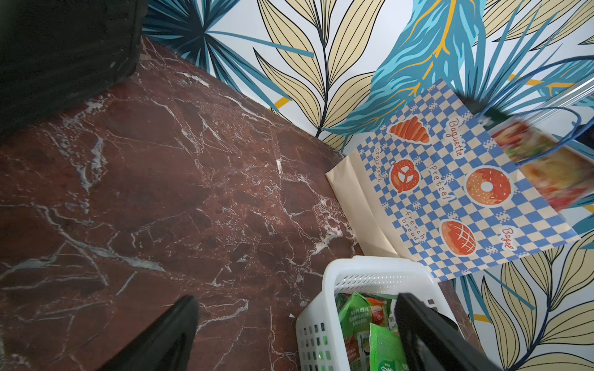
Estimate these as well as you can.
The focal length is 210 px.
Q: Tell me the sideways distance I'd have to cover to line up with the black case near <69, 43>. (in centimeters) A rough figure will do. Number only. Count left as positive.
A: +20
Q: Tell me the sideways distance I'd have to cover to line up with the white perforated basket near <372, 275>. (in centimeters) A rough figure will do. Number only. Positive means left.
A: -10
Q: Tell me the sideways distance I'd have to cover to line up with the green packet near <386, 352>. (in centimeters) A rough figure will do. Number only. Count left as positive.
A: -9
Q: Tell me the distance from the viewpoint to the black case near <69, 43>. (in centimeters) A rough figure will do. Number only.
A: 18
Q: gripper pushed 30 cm where it points... still short of the white perforated basket? Yes or no?
A: no
Q: Vertical offset of the green packet near <386, 352> w.r.t. gripper axis, end-effector frame. (in centimeters) A rough figure will do. Number only. Positive means up.
A: -15
Q: From where this photo was taken, how far away is the green packet near <386, 352> (centimeters)? A rough figure will do. Number only.
A: 21
